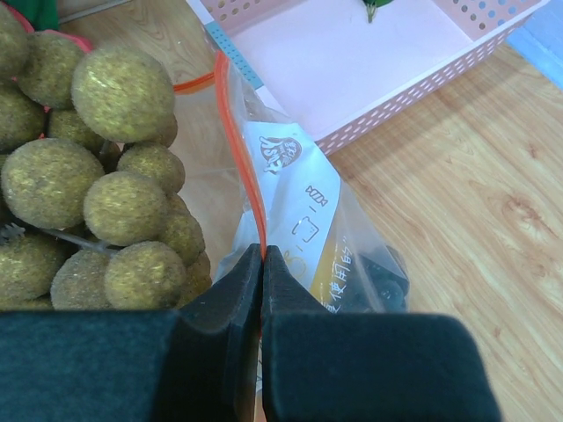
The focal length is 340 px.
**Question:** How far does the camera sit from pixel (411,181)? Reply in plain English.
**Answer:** Somewhere near 34.8 cm.

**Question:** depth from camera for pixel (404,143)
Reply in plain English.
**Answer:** Around 36.0 cm.

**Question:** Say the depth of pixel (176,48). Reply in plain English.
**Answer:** 38.7 cm from the camera.

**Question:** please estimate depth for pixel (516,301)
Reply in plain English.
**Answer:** About 31.5 cm.

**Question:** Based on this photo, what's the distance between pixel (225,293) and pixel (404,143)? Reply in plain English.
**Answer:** About 31.9 cm apart.

